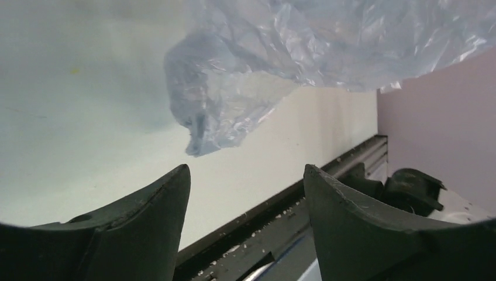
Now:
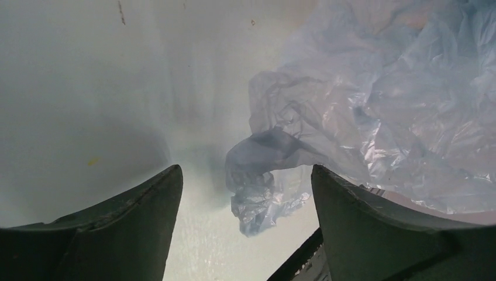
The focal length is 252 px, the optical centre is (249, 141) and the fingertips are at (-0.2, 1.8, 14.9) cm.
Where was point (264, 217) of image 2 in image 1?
[205, 137]
